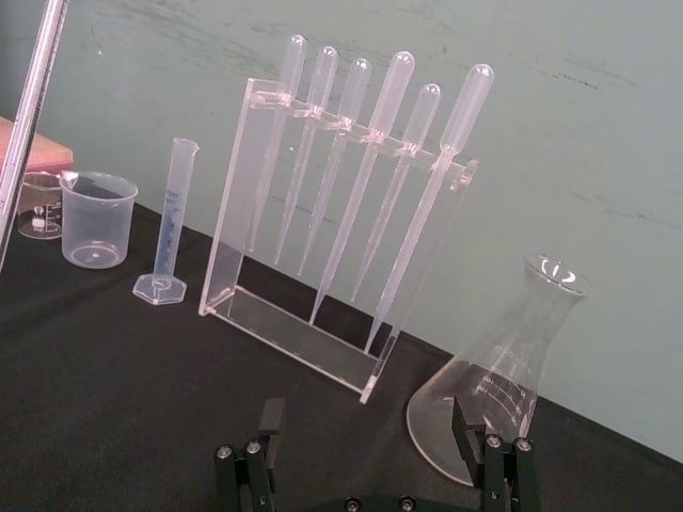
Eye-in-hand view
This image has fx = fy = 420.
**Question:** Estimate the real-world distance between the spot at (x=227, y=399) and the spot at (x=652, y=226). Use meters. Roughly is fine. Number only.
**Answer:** 0.56

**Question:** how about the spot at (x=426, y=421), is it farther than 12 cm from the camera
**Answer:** Yes.

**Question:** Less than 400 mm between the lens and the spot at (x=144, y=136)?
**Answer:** No.

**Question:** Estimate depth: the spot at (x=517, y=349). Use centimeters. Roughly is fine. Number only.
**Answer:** 25

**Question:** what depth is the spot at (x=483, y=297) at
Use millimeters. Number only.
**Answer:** 646

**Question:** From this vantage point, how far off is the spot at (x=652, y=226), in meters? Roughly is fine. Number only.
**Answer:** 0.54

